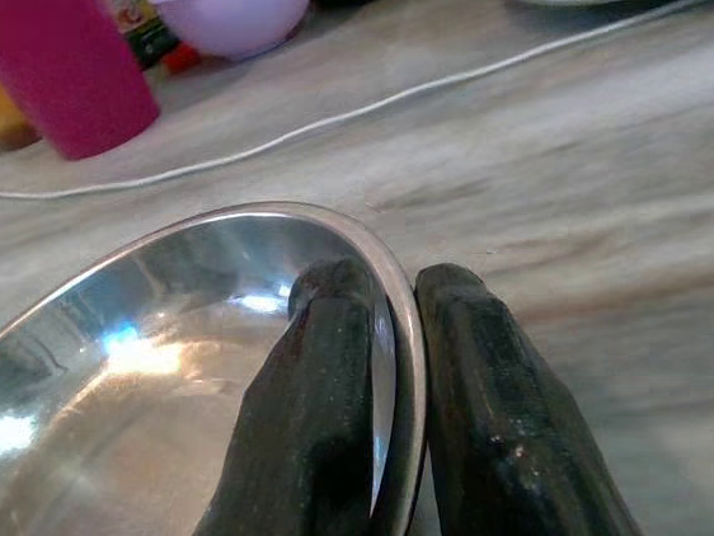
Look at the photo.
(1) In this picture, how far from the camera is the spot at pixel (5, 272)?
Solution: 254 millimetres.
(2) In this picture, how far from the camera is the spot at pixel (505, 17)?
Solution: 293 millimetres.
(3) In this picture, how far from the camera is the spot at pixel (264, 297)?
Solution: 167 millimetres.
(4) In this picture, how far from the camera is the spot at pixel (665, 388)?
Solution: 106 millimetres.
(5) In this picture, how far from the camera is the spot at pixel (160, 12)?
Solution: 364 millimetres.
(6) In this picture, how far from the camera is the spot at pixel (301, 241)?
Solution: 149 millimetres.
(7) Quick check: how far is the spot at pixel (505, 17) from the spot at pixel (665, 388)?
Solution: Somewhere around 253 millimetres.
